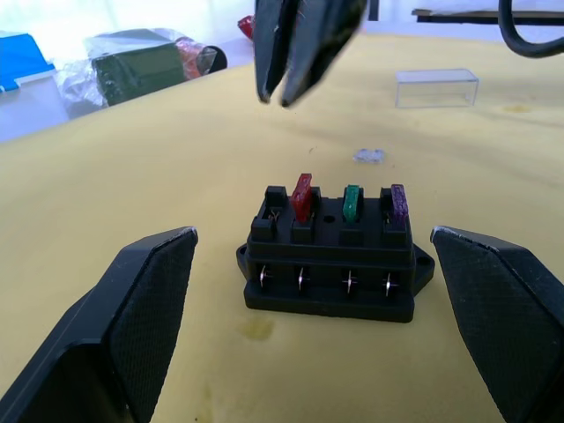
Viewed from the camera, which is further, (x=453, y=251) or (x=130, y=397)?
(x=453, y=251)

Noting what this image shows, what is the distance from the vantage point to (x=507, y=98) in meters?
0.315

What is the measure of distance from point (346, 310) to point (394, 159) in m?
0.134

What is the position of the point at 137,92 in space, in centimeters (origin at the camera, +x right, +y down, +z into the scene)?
(-19.1, -15.4, 45.9)

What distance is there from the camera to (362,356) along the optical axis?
0.121 metres

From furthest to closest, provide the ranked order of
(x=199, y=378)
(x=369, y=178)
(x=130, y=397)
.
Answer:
(x=369, y=178)
(x=199, y=378)
(x=130, y=397)

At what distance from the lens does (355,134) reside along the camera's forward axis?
0.277 metres

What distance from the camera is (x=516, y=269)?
0.069 m

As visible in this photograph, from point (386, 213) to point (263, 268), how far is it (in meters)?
0.056

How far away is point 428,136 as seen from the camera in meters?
0.263

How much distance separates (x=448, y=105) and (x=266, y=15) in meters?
0.251

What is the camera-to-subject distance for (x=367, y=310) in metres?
0.134

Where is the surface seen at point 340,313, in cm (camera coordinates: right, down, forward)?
(2.3, 4.0, 13.7)

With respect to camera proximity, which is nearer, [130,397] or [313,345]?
[130,397]

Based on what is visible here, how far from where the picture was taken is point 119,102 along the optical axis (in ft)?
1.483

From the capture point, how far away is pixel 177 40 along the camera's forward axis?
0.479 m

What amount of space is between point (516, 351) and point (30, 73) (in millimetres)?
453

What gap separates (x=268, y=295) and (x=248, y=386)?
3.6 cm

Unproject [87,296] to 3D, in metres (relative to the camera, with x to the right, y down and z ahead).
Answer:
(-0.036, 0.016, 0.064)

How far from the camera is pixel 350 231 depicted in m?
0.133

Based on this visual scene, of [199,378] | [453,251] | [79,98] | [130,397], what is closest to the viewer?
[130,397]

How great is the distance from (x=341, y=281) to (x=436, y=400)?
5.1cm

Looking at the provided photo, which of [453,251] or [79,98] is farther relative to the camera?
[79,98]
